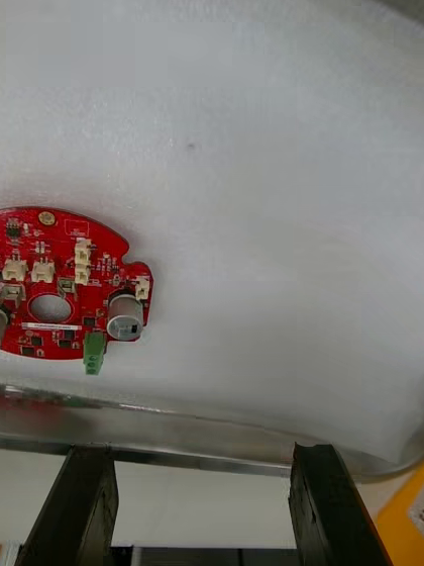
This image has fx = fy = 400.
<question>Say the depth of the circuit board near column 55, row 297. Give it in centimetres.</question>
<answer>18.4</answer>
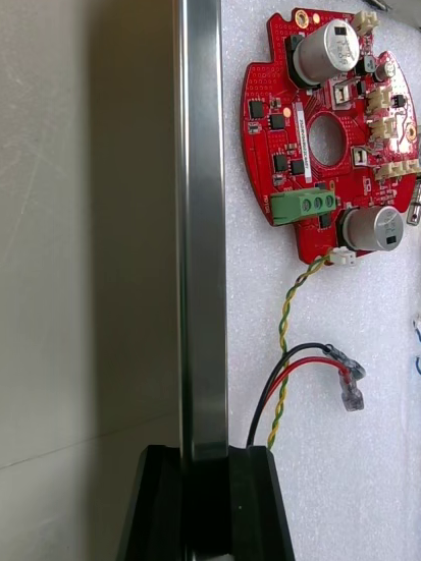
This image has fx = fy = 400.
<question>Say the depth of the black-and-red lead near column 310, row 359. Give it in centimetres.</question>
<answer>18.5</answer>
